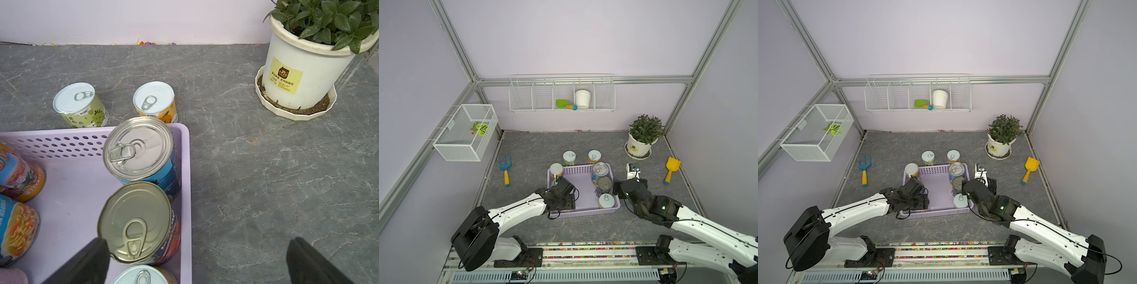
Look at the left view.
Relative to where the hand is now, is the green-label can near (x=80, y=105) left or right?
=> That's left.
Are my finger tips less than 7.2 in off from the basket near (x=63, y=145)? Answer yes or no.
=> no
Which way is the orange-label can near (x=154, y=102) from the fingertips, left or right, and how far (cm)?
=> 7.6 cm left, roughly.
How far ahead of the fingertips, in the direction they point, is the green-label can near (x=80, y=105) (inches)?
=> 10.8 in more.
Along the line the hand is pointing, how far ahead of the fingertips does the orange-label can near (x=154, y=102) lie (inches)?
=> Something like 10.8 in.
